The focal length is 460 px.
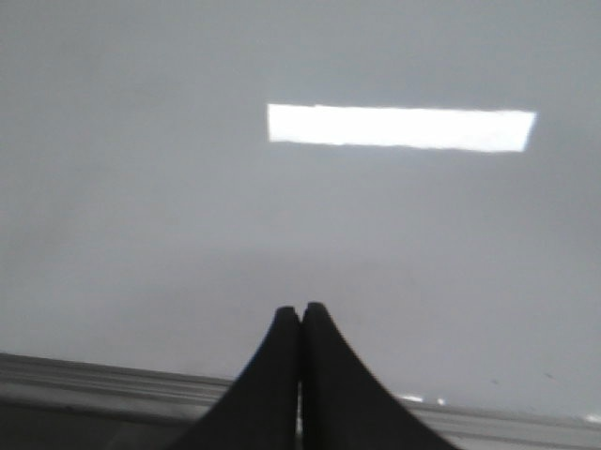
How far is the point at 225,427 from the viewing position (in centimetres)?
6.7

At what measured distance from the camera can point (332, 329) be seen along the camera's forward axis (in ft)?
0.32

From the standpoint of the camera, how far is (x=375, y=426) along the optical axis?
6.7cm

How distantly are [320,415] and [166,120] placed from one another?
0.809 feet

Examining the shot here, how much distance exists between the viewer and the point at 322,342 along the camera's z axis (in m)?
0.09

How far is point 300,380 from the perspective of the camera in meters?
0.10

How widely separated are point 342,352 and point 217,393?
0.19 metres

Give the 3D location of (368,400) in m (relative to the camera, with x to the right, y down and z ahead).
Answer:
(0.010, 0.030, 0.074)

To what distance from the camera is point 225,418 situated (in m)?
0.07

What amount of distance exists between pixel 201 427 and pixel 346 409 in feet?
0.07

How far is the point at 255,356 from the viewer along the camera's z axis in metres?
0.09

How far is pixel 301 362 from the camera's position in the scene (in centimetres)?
9.4

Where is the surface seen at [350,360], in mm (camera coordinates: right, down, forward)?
(9, 27, 85)

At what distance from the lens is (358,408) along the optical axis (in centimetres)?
7.2

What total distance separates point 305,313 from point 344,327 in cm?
16.4

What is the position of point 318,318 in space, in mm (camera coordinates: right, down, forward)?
(3, 24, 107)
